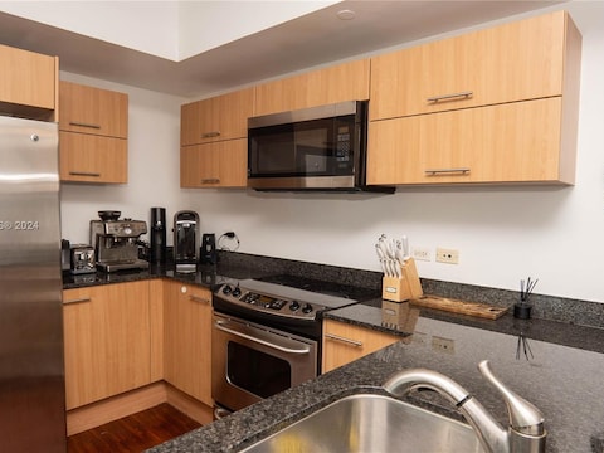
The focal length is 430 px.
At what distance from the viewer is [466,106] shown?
1.81 m

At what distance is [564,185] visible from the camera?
6.19 ft

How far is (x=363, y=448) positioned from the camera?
1055 mm

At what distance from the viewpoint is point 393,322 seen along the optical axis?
1.80m

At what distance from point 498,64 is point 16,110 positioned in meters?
2.37

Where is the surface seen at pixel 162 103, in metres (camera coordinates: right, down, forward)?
(-1.12, -0.99, 3.45)

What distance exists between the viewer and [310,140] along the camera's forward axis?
2.28 m

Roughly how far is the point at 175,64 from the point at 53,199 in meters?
1.23

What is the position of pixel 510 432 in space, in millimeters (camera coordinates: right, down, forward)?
(334, 331, 716)

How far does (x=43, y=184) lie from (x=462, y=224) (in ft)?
6.78

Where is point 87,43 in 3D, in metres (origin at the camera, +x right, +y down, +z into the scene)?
(-1.22, -1.04, 2.42)

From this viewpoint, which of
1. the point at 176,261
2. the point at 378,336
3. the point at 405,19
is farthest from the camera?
the point at 176,261

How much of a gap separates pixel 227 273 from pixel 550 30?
2.15m

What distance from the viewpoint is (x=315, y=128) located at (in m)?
2.26

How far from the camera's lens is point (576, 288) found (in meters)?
1.89

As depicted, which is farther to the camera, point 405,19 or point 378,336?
point 405,19

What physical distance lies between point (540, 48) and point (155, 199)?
2.77 metres

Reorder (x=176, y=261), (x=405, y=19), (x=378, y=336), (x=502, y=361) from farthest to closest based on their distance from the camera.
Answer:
1. (x=176, y=261)
2. (x=405, y=19)
3. (x=378, y=336)
4. (x=502, y=361)

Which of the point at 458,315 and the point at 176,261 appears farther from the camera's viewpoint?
the point at 176,261

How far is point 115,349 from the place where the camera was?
2577mm

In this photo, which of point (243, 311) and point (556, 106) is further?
point (243, 311)

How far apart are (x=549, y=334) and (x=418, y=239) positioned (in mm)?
786

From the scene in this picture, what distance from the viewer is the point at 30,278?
6.72 ft
